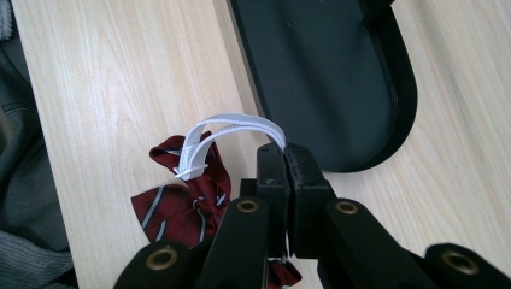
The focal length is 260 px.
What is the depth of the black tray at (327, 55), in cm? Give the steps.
Physical size ≈ 15.3 cm
Edges: (257, 96), (407, 54)
Size in pixels = √((407 - 257)² + (96 - 54)²) = 156 px
Depth = focal length × physical size / size in pixels = 260 × 15.3 / 156 = 25.5 cm
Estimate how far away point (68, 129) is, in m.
0.239
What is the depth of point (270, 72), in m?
0.266
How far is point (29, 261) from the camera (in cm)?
30.0
